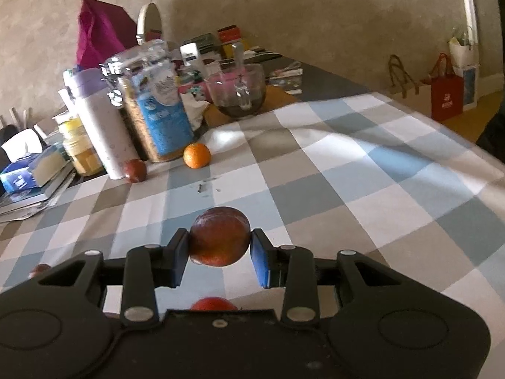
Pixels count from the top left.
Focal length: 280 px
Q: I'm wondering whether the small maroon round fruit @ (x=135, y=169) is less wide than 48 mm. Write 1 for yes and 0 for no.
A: 1
